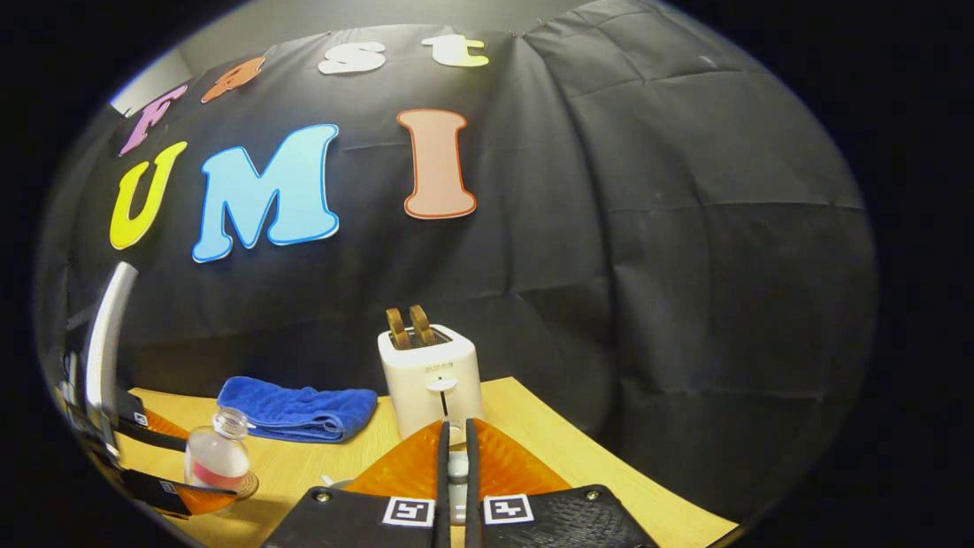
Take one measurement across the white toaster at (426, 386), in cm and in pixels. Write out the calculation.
True size ≈ 12.1 cm
Opposite edges: (389, 392), (478, 378)
Apparent size = sqrt((478 - 389)^2 + (392 - 378)^2) = 90 px
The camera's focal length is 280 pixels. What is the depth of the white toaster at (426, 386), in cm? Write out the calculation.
Distance = focal length * true size / apparent size = 280 * 12.1 / 90 = 37.6 cm
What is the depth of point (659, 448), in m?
0.383
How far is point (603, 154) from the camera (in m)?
0.486
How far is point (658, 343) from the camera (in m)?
0.424
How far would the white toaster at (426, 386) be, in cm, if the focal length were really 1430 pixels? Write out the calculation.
Distance = focal length * true size / apparent size = 1430 * 12.1 / 90 = 192.3 cm
